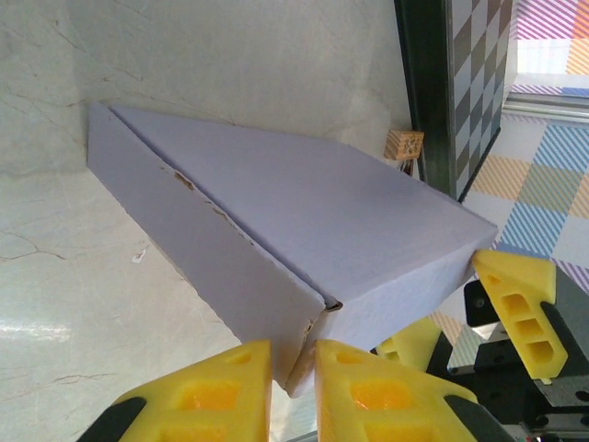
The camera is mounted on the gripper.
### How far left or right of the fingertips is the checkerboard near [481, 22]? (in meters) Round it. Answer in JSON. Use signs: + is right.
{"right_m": 0.19}

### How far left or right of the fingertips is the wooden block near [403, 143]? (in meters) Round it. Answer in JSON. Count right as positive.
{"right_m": 0.12}

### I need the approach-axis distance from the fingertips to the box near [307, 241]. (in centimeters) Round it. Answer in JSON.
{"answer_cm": 3}

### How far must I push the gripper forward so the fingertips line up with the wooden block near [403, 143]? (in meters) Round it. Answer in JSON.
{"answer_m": 0.30}

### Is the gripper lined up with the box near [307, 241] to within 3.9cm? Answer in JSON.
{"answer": true}

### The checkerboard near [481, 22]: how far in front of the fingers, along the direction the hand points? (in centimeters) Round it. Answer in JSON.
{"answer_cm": 34}

